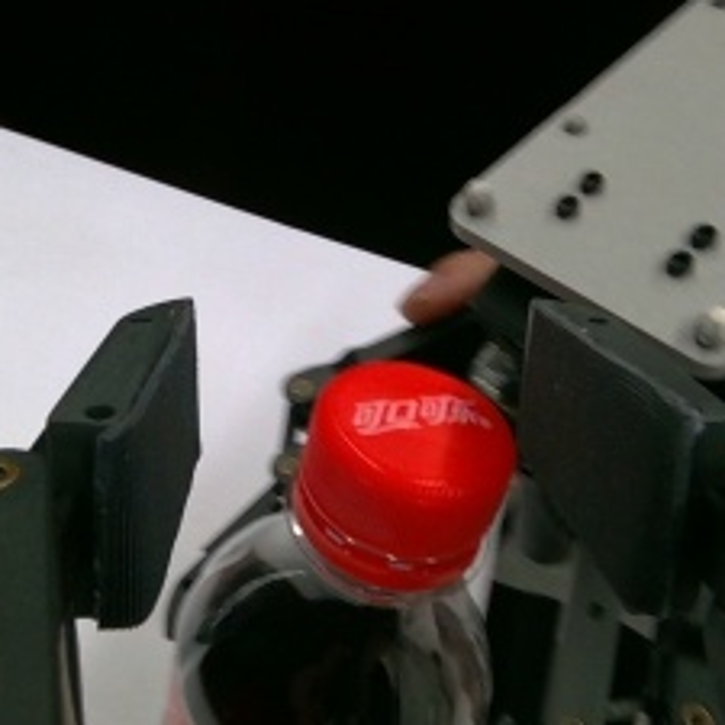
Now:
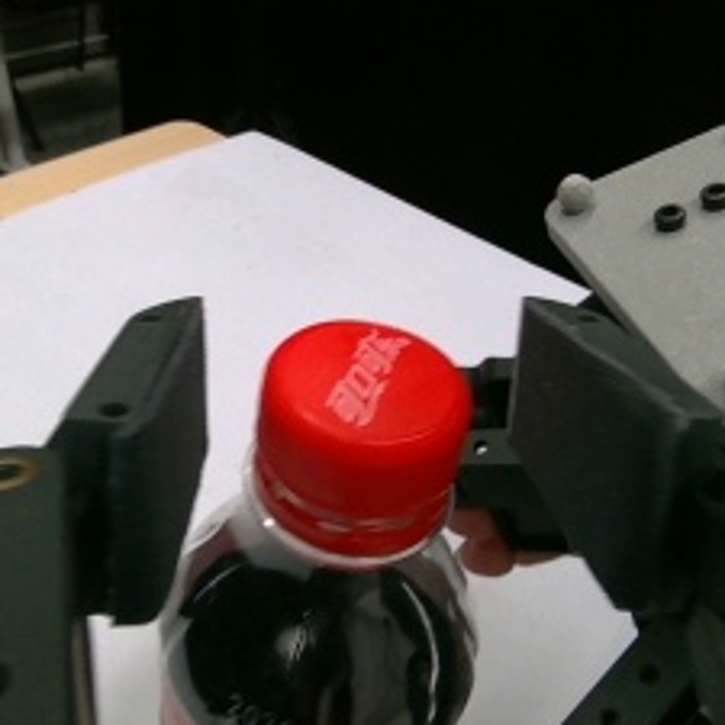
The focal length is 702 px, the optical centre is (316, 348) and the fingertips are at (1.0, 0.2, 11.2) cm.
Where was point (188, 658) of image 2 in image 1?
[203, 680]
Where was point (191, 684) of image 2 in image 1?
[206, 706]
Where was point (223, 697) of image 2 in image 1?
[244, 724]
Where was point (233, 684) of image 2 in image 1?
[256, 712]
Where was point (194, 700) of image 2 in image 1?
[209, 723]
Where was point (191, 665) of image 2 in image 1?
[207, 687]
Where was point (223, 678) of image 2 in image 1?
[247, 705]
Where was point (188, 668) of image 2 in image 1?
[202, 690]
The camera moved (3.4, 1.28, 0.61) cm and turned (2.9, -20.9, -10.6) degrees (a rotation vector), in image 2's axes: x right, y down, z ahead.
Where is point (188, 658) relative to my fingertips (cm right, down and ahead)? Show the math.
Same point in image 1: (203, 680)
Lens distortion: small
Corrected for the turn = (203, 680) rotated by (-2.9, 20.9, 10.6) degrees = (397, 719)
Parallax in x = 397 - 188 = 209 px
Pixels from centre = 397 - 316 = 81 px
Depth = (focal length * move right - pixels from centre * move ahead) / parallax = (702 * 3.4 - 81 * 0.61) / 209 = (2386.8 - 49.41) / 209 = 2337.39 / 209 = 11.2 cm
Right of the camera = (x - centre x) * depth / focal length = (188 - 316) * 11.2 / 702 = -2.0 cm
Down from the camera = (y - centre y) * depth / focal length = (658 - 348) * 11.2 / 702 = 4.9 cm
From the fingertips = (right, down, depth) - fingertips = (-2.0, 4.9, 11.2) - (1.0, 0.2, 11.2) = (-3.0, 4.7, 0.0) cm
Between the fingers? no
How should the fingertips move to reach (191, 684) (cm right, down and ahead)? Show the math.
Same point in image 1: (206, 706)
Lens distortion: small
Corrected for the turn = (206, 706) rotated by (-2.9, 20.9, 10.6) degrees = (395, 746)
Parallax in x = 395 - 191 = 204 px
Pixels from centre = 395 - 316 = 79 px
Depth = (focal length * move right - pixels from centre * move ahead) / parallax = (702 * 3.4 - 79 * 0.61) / 204 = (2386.8 - 48.19) / 204 = 2338.61 / 204 = 11.5 cm
Right of the camera = (x - centre x) * depth / focal length = (191 - 316) * 11.5 / 702 = -2.0 cm
Down from the camera = (y - centre y) * depth / focal length = (684 - 348) * 11.5 / 702 = 5.5 cm
From the fingertips = (right, down, depth) - fingertips = (-2.0, 5.5, 11.5) - (1.0, 0.2, 11.2) = (-3.0, 5.3, 0.3) cm
Between the fingers? no
